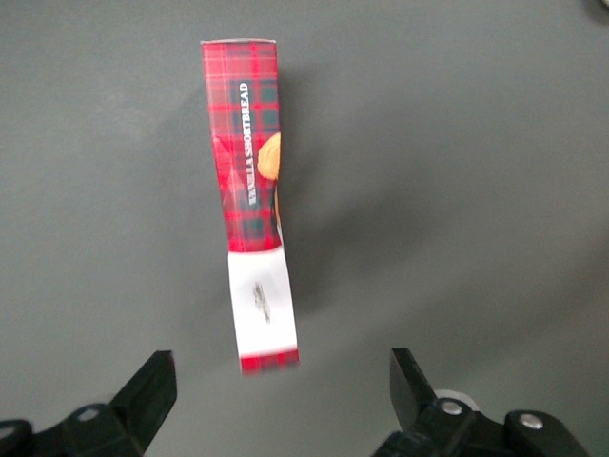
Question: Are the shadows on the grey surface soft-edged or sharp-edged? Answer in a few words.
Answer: Soft-edged

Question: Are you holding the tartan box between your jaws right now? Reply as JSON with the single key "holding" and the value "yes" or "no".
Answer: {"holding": "no"}

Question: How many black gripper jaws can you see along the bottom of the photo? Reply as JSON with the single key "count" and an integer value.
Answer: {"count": 2}

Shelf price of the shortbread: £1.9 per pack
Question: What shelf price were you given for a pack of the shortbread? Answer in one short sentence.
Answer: The shelf price is £1.9 per pack.

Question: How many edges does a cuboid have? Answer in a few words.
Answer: Twelve edges

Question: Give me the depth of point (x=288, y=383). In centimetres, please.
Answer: 37.9

